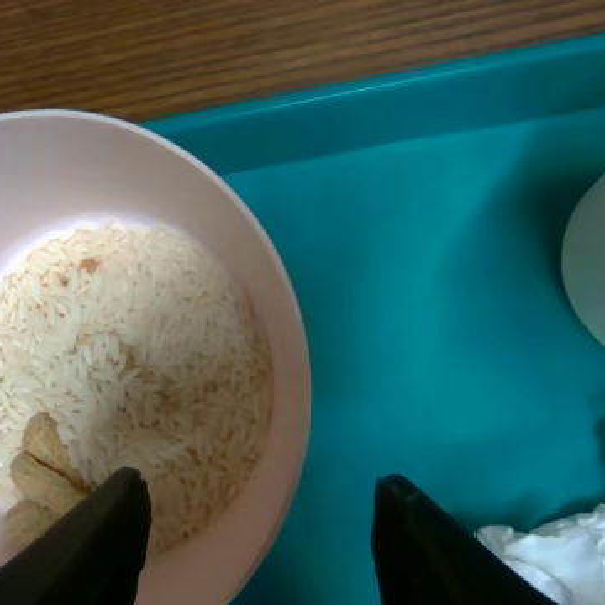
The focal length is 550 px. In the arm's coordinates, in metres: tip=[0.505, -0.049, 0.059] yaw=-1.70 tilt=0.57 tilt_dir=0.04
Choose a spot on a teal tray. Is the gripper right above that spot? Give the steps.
Teal tray: pixel (446, 219)
Where the gripper would land: (272, 462)
Offset right in the image: about 0.046 m
Offset up in the image: about 0.063 m
Image right, in the arm's axes = (cos(yaw), sin(yaw)) = (cos(-1.70), sin(-1.70)) = (-0.129, -0.992)
Image up, in the arm's axes = (-sin(yaw), cos(yaw)) = (0.992, -0.129)
Move = offset right * image right + offset up * image up = 0.046 * (-0.129, -0.992) + 0.063 * (0.992, -0.129) = (0.057, -0.054) m
Goal = tip + move = (0.505, -0.049) + (0.057, -0.054) = (0.562, -0.103) m
Distance to move = sqrt(0.057^2 + (-0.054)^2) = 0.079 m
Lined up (within 0.02 m)? 0.079 >= 0.02, so no
